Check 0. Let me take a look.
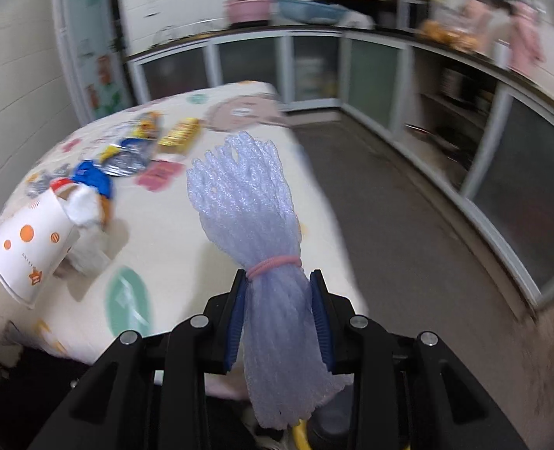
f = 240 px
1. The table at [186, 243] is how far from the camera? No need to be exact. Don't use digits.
ten inches
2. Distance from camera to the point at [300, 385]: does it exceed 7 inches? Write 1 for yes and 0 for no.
0
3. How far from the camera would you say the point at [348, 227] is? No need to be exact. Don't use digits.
thirty-eight inches
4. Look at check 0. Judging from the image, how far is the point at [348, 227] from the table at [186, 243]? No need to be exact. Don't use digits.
thirty-two inches
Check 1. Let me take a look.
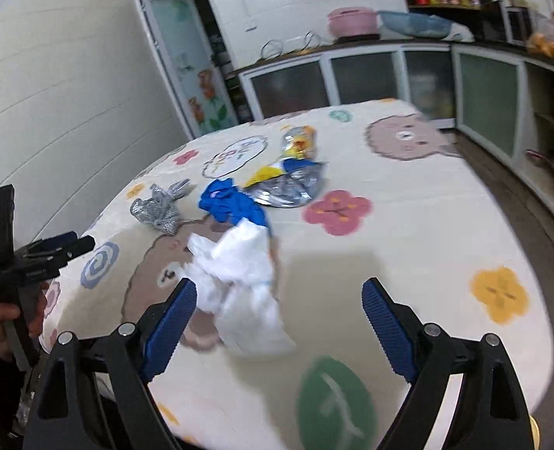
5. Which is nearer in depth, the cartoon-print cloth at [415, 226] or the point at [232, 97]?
the cartoon-print cloth at [415, 226]
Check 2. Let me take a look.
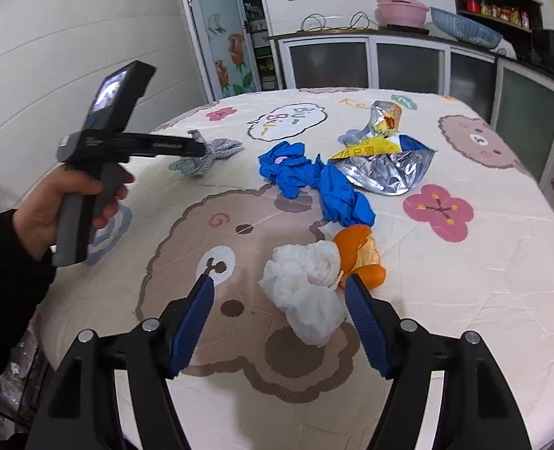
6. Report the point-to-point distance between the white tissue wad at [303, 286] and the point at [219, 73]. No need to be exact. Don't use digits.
ninety-one inches
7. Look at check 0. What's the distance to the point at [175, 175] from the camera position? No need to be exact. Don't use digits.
thirteen inches
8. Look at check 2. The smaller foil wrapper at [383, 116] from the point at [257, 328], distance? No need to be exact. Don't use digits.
eleven inches
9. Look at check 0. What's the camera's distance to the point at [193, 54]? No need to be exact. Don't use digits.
forty-three inches
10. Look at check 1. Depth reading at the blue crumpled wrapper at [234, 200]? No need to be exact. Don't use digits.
twelve inches
